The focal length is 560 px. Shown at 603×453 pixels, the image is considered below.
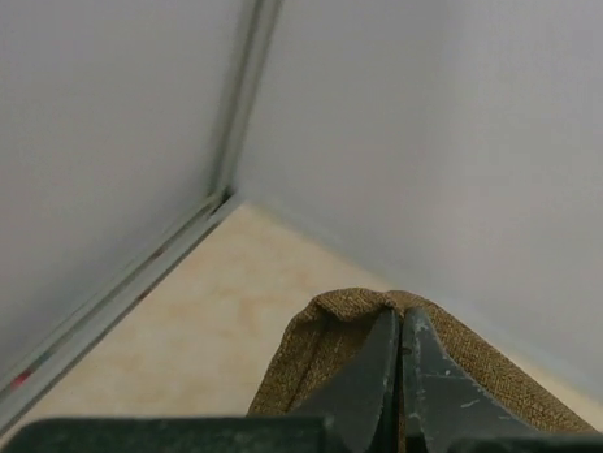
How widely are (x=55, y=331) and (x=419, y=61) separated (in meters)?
0.47

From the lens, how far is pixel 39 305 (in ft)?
1.94

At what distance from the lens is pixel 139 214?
0.69 metres

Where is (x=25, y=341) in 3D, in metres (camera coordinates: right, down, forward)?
(-0.258, 0.110, 0.583)

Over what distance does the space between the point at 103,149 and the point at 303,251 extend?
301mm

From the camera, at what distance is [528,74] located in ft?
1.89

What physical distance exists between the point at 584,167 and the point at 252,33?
41.3 cm

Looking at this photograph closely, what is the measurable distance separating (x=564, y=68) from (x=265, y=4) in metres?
0.34

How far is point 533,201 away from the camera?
650 mm

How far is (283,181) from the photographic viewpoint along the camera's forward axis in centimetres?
80.0

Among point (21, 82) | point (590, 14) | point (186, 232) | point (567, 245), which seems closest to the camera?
point (21, 82)

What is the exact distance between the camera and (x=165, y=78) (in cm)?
59.3

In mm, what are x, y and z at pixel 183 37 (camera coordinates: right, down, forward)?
(-110, -184, 582)

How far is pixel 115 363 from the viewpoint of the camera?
59.1 centimetres

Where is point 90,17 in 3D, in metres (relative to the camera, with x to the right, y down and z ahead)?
(-0.150, -0.152, 0.448)

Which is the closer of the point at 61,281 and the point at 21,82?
the point at 21,82

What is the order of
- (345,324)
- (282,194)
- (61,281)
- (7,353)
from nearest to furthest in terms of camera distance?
(345,324)
(7,353)
(61,281)
(282,194)

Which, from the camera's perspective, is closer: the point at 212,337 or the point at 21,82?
the point at 21,82

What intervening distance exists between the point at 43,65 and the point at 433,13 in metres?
0.37

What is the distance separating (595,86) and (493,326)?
36.6cm

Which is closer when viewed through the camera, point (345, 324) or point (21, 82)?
point (345, 324)

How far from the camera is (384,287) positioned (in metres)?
0.77

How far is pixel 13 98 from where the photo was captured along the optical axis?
425 mm
